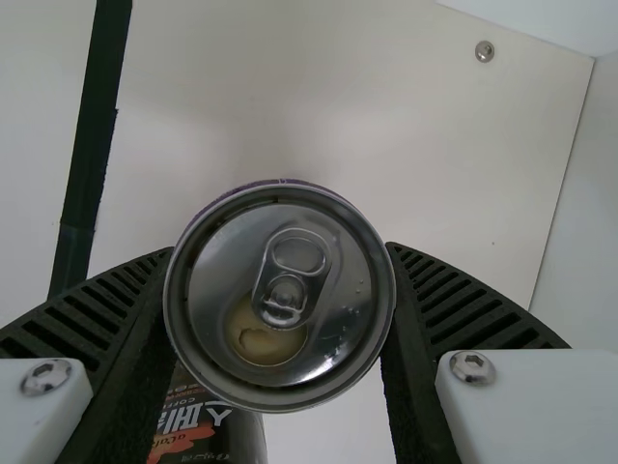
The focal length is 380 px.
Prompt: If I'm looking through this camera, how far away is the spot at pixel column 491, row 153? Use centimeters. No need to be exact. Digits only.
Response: 25

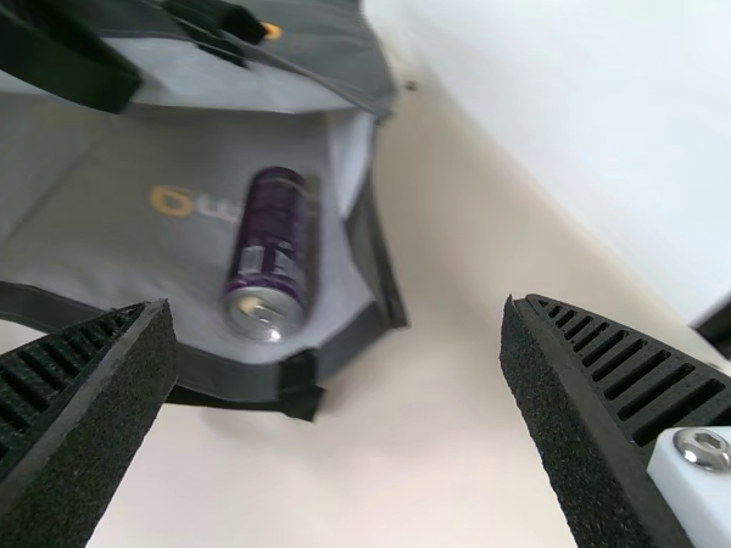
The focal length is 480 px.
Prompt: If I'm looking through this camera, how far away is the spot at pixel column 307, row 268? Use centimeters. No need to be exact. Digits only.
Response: 37

